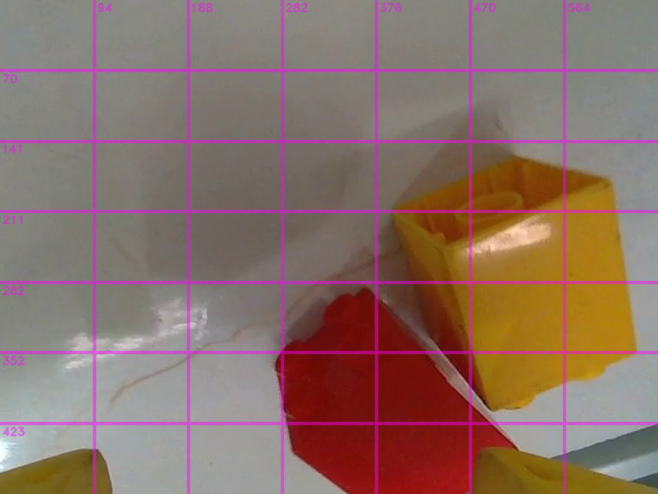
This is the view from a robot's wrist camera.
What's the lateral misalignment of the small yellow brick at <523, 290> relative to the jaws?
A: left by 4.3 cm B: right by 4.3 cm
B

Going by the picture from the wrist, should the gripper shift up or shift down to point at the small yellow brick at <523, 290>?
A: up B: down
A

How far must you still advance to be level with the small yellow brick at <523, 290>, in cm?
1.6 cm

